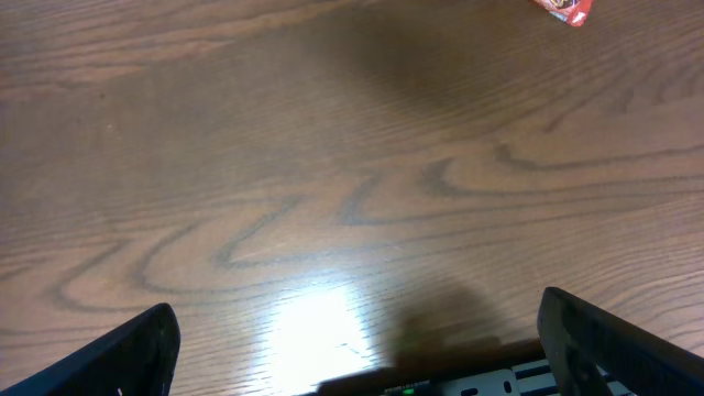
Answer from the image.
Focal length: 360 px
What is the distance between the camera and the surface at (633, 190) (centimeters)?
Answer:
35.1 cm
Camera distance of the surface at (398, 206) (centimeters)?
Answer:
36.6 cm
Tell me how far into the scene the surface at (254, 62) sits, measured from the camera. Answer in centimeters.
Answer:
38.2 cm
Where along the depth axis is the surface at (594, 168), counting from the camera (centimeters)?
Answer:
35.4 cm
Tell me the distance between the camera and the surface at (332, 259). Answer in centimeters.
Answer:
36.8 cm
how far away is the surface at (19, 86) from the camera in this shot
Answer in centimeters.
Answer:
39.8 cm
